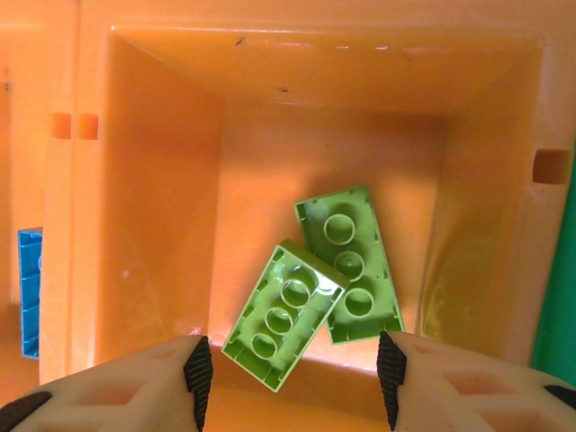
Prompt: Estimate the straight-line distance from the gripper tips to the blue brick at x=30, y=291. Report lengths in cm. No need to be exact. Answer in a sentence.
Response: Distance from the claw tips to the blue brick at x=30, y=291 is estimated at 15 cm.

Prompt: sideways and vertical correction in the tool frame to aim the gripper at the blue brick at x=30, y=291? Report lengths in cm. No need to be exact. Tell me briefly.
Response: Go 13 cm to the left and 3 cm down.

